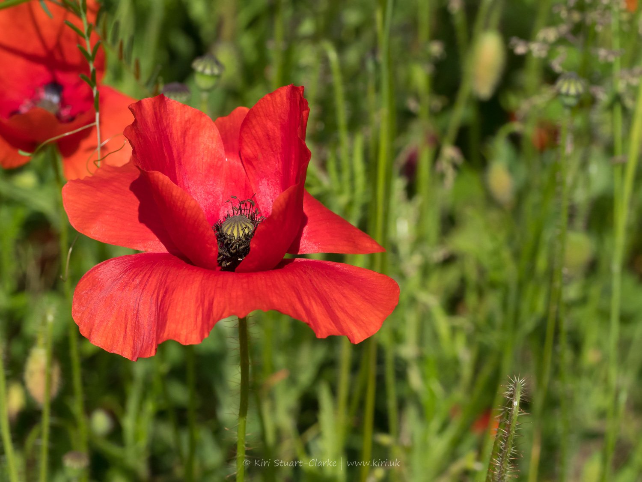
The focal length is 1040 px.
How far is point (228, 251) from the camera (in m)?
0.270
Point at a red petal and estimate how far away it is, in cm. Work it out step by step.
Position in the image: (213, 297)
Endpoints: (74, 304), (398, 294)
Span in the image = √((398 − 74)² + (304 − 294)²) = 324 px
True span ≈ 7.3 cm
Depth = focal length × true span / span in the image = 1040 × 7.3 / 324 = 23.4 cm
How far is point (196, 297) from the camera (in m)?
0.231
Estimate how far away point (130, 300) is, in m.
0.237
